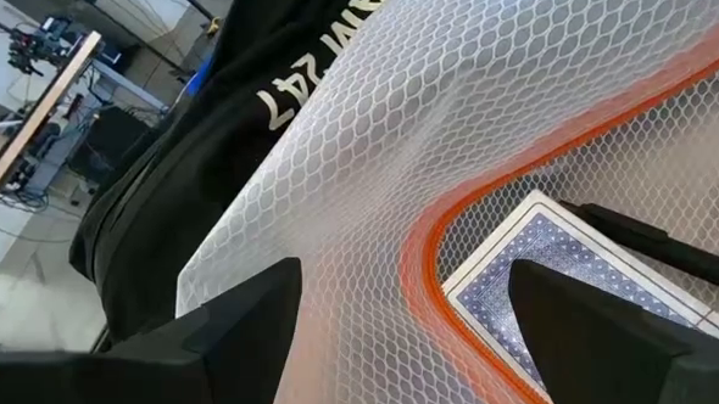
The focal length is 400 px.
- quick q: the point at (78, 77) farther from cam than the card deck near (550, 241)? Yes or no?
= Yes
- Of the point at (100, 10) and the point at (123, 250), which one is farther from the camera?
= point at (100, 10)
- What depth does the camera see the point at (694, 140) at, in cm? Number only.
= 17.8
